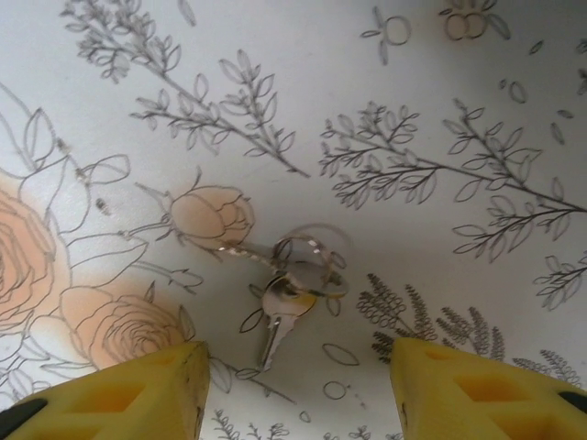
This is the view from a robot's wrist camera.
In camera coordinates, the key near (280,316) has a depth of 9.1 centimeters.
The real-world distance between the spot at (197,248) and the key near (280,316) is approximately 2.7 centimeters.
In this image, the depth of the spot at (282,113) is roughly 7.8 centimeters.
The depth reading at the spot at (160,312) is 8.9 centimeters.
